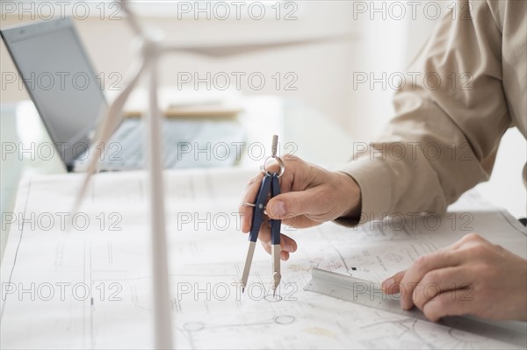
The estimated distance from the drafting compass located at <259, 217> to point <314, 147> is 482 mm.
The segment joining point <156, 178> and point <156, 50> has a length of 84 mm.
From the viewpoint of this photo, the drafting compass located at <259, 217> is 1002 mm away.
